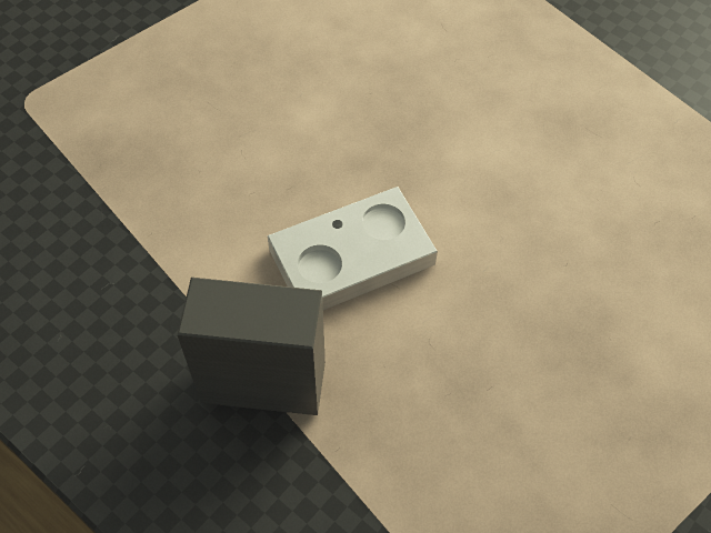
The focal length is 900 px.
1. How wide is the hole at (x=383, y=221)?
Approx. 0.022 meters.
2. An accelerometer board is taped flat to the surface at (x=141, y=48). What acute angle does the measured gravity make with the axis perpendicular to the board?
Approx. 0°.
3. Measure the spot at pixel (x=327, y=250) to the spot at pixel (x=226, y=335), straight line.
Approx. 0.107 meters.
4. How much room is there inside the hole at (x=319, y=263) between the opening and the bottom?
Approx. 0.005 meters.
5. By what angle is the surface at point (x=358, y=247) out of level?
Approx. 0°.
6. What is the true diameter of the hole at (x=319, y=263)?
Approx. 0.022 meters.
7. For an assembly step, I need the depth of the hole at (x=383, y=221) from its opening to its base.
Approx. 0.003 meters.
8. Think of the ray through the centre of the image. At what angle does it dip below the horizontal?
Approx. 59°.
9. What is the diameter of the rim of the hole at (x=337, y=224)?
Approx. 0.006 meters.
